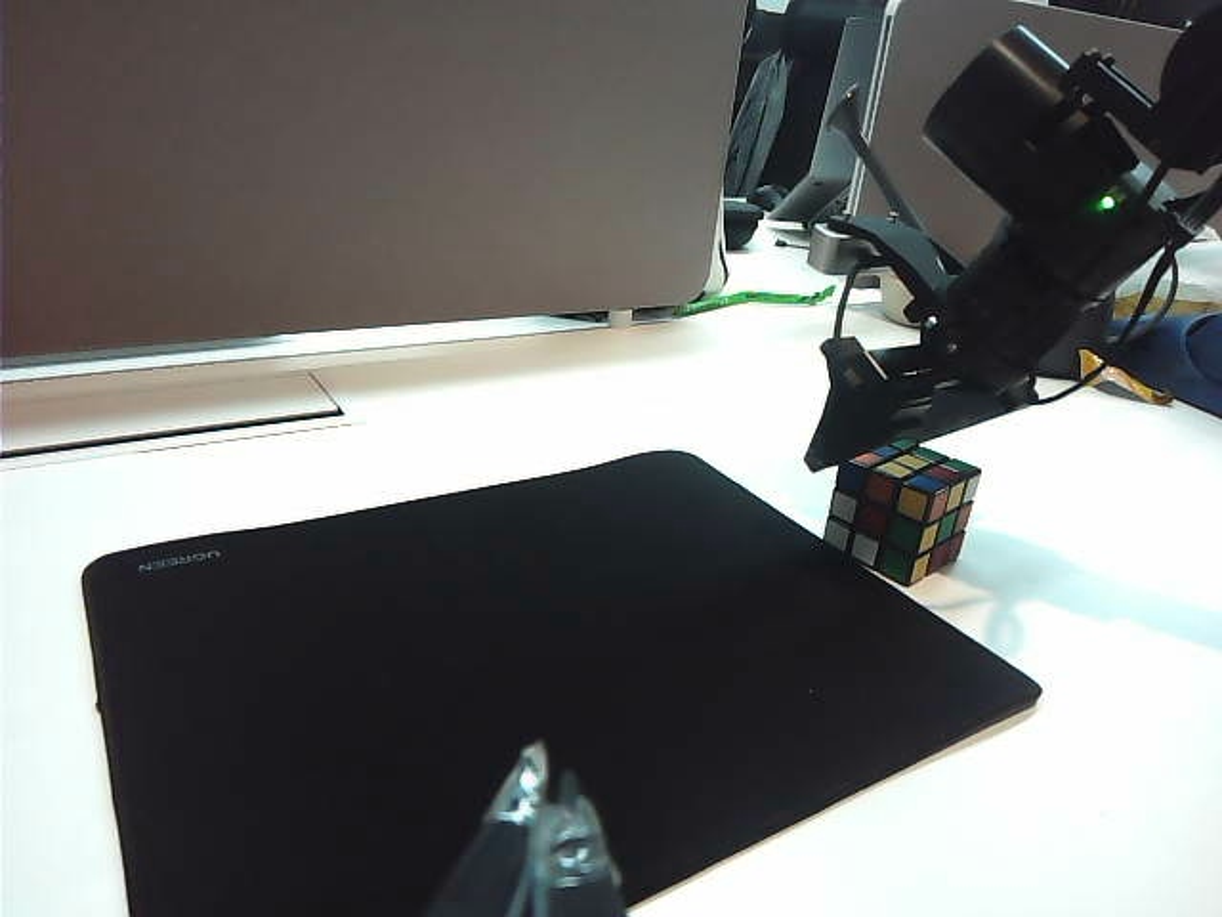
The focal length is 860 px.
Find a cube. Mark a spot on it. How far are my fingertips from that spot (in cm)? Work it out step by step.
Where the fingertips would meet: at (542, 808), depth ≈ 9.5 cm
Cube: at (902, 501), depth ≈ 45.6 cm
Forward = object depth - fingertip depth = 45.6 - 9.5 = 36.1 cm
Right of the fingertips ≈ 15.4 cm
Down from the fingertips ≈ -1.6 cm
Total distance = sqrt(forward^2 + right^2 + down^2) = sqrt(36.1^2 + 15.4^2 + (-1.6)^2) = 39.3 cm
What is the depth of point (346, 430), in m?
0.584
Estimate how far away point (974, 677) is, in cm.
39.7
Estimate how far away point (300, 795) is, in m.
0.302
